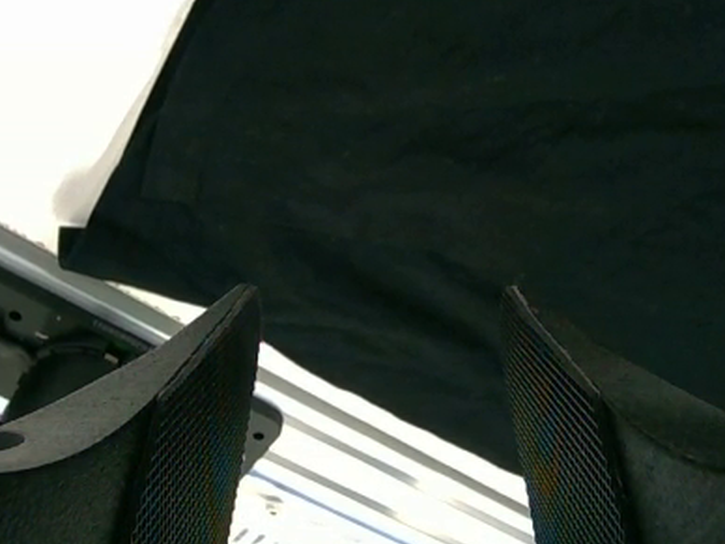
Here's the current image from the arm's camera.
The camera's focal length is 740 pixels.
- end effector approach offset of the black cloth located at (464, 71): 16.0 cm
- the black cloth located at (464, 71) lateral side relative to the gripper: Right
